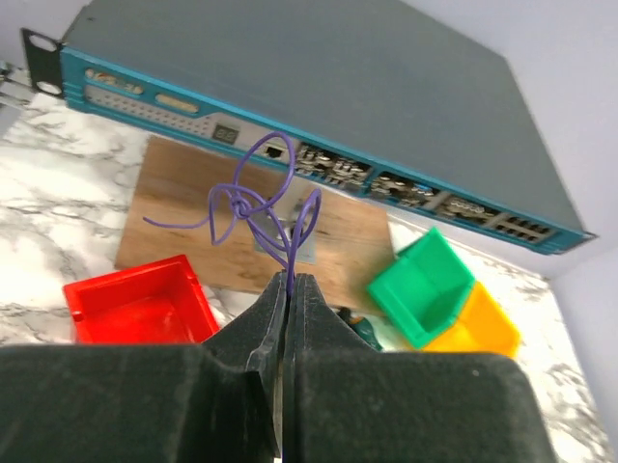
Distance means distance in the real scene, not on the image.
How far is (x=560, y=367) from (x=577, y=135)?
0.478m

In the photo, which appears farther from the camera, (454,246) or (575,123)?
(454,246)

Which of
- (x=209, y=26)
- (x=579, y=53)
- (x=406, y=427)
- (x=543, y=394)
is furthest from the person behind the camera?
(x=543, y=394)

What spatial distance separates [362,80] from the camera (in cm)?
32.2

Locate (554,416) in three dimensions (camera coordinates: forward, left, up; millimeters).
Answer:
(689, -448, -332)

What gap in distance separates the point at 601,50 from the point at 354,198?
411 mm

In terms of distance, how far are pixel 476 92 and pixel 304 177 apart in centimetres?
24.6

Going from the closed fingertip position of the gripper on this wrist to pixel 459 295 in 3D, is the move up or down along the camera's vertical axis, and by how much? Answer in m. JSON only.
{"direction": "down", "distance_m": 0.078}

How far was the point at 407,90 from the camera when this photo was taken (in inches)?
13.68

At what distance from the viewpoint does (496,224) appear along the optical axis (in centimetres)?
34.6

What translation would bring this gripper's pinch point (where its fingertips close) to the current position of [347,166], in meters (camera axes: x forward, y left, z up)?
(0.130, -0.033, 0.070)

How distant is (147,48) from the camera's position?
235mm

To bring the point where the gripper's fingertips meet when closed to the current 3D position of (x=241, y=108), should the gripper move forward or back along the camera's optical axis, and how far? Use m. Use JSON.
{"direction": "forward", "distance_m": 0.096}

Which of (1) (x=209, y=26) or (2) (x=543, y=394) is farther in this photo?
(2) (x=543, y=394)

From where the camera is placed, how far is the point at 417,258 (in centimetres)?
68.5

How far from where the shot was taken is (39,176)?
461 mm

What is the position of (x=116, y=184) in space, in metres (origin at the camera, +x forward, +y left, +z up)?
(0.505, 0.263, 0.069)

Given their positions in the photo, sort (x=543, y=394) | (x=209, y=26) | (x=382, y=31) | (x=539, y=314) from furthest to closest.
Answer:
(x=539, y=314) > (x=543, y=394) > (x=382, y=31) > (x=209, y=26)

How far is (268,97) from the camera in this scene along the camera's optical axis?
0.261 meters

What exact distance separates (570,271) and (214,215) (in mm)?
870

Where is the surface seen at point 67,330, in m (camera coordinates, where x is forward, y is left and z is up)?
(0.392, 0.257, -0.099)

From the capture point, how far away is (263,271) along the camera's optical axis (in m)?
0.531

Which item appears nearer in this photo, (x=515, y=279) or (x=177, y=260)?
(x=177, y=260)

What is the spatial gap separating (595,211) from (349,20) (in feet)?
2.193

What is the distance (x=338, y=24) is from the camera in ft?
1.149

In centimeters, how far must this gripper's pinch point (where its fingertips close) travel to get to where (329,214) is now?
51.4

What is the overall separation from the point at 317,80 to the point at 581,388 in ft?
2.800
